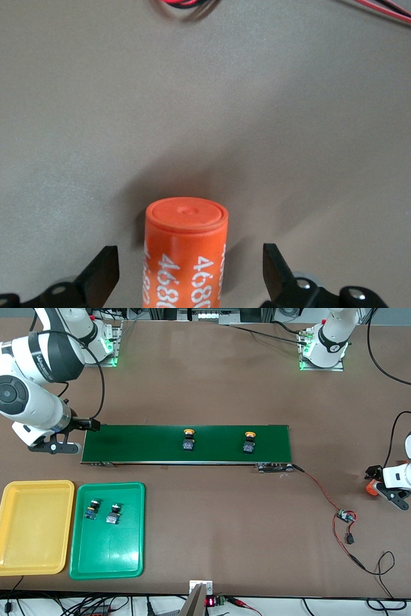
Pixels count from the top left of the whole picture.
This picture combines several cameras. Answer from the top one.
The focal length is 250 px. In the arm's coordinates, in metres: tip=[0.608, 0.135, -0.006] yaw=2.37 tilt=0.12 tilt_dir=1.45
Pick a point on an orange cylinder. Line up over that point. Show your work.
Orange cylinder: at (185, 253)
Going straight down, the gripper lands at: (192, 250)
Offset right in the picture ≈ -0.003 m
Offset up in the picture ≈ 0.021 m
Picture right, in the arm's axes = (cos(yaw), sin(yaw)) = (cos(2.37), sin(2.37)) = (-0.717, 0.697)
Picture up, in the arm's axes = (-sin(yaw), cos(yaw)) = (-0.697, -0.717)
Move = offset right * picture right + offset up * picture up = -0.003 * (-0.717, 0.697) + 0.021 * (-0.697, -0.717) = (-0.012, -0.017) m
New position = tip + move = (0.608, 0.135) + (-0.012, -0.017) = (0.596, 0.118) m
Length of the move = sqrt((-0.012)^2 + (-0.017)^2) = 0.021 m
Lined up before moving (within 0.02 m)? 0.021 >= 0.02, so no
